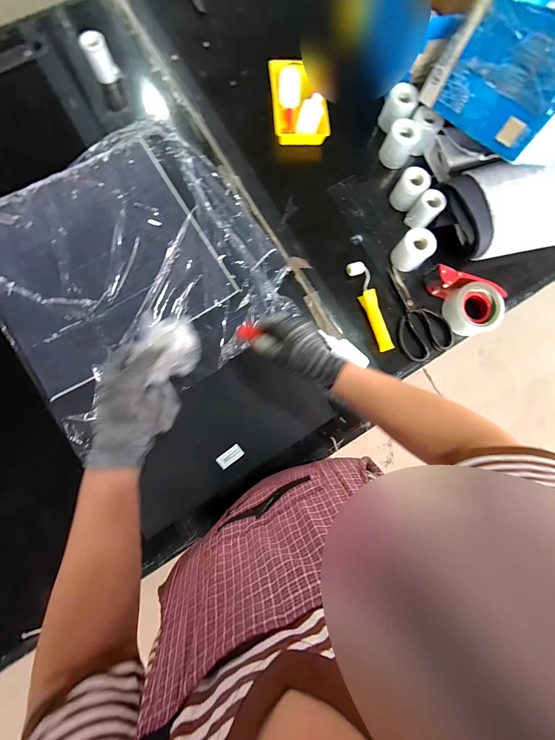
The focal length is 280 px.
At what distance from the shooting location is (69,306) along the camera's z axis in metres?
0.558

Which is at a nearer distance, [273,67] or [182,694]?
[182,694]

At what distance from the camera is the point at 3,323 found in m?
0.536

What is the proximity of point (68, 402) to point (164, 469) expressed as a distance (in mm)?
223

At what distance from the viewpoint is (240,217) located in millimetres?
591

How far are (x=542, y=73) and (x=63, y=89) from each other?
0.894 meters

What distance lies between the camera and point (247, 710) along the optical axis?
6.92 inches

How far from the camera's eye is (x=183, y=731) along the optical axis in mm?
186

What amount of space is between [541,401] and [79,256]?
211.2 centimetres

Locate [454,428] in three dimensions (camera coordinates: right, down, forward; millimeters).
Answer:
(213, 71, 341)

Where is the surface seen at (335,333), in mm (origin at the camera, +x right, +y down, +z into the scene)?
(124, -77, 605)

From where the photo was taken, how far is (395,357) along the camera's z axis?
24.08 inches

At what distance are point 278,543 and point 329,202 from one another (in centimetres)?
68.1

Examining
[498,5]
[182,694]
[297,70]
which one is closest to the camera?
[182,694]

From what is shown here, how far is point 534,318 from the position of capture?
1524 mm

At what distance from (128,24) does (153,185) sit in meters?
0.393

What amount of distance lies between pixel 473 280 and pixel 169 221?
64.0 cm

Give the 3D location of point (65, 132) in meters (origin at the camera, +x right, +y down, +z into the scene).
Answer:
(-0.492, -0.549, 0.654)

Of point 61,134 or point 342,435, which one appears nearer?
point 342,435

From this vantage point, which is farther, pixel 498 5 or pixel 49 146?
pixel 49 146

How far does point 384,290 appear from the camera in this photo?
62.9 centimetres

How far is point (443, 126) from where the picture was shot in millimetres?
620

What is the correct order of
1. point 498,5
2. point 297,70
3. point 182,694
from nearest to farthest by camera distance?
1. point 182,694
2. point 498,5
3. point 297,70
